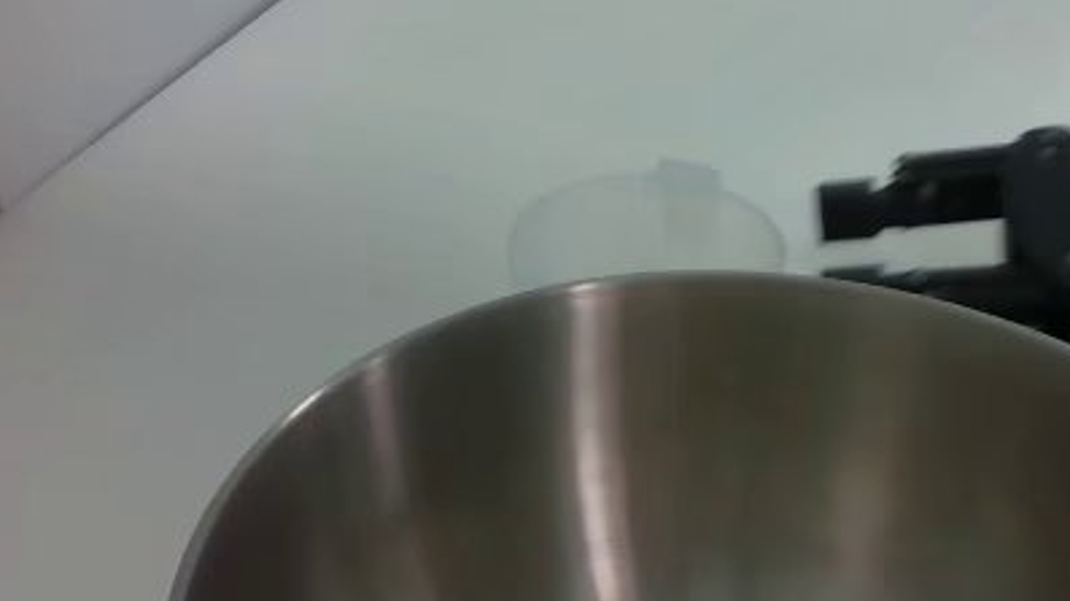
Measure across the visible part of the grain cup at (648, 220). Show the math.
Physical size ~ 8.7 cm
Opposite edges: (513, 231), (761, 212)
Apparent size = sqrt((761 - 513)**2 + (231 - 212)**2) = 249 px
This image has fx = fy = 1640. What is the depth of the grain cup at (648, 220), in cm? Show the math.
Distance = focal length * physical size / apparent size = 1640 * 8.7 / 249 = 57.3 cm
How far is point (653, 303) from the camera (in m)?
0.38
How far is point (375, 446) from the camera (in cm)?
35.6
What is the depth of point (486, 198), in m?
0.58
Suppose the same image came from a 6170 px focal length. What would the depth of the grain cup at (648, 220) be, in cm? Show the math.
Distance = focal length * physical size / apparent size = 6170 * 8.7 / 249 = 215.6 cm
